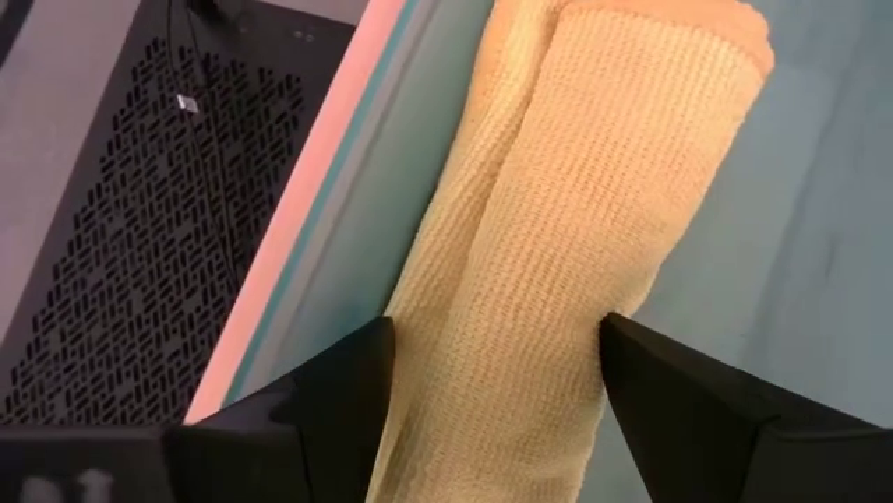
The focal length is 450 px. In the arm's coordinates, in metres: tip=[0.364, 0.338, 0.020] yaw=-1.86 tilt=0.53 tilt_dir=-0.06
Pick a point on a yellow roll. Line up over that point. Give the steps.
Yellow roll: at (560, 280)
Where the gripper would land: (491, 336)
Error right in the image ≈ 0.015 m
Error up in the image ≈ 0.012 m
Image right, in the arm's axes = (cos(yaw), sin(yaw)) = (cos(-1.86), sin(-1.86)) = (-0.285, -0.958)
Image up, in the arm's axes = (-sin(yaw), cos(yaw)) = (0.958, -0.285)
Move = error right * image right + error up * image up = 0.015 * (-0.285, -0.958) + 0.012 * (0.958, -0.285) = (0.007, -0.018) m
Goal = tip + move = (0.364, 0.338) + (0.007, -0.018) = (0.371, 0.320) m
Length of the move = sqrt(0.007^2 + (-0.018)^2) = 0.019 m
Already lined up (within 0.02 m)? 0.019 < 0.02, so yes
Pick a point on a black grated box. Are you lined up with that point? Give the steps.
Black grated box: at (140, 222)
Where the gripper would land: (491, 336)
Error right in the image ≈ -0.314 m
Error up in the image ≈ 0.095 m
Image right, in the arm's axes = (cos(yaw), sin(yaw)) = (cos(-1.86), sin(-1.86)) = (-0.285, -0.958)
Image up, in the arm's axes = (-sin(yaw), cos(yaw)) = (0.958, -0.285)
Move = error right * image right + error up * image up = -0.314 * (-0.285, -0.958) + 0.095 * (0.958, -0.285) = (0.180, 0.274) m
Goal = tip + move = (0.364, 0.338) + (0.180, 0.274) = (0.544, 0.612) m
Length of the move = sqrt(0.180^2 + 0.274^2) = 0.328 m
Lined up (within 0.02 m)? 0.328 >= 0.02, so no
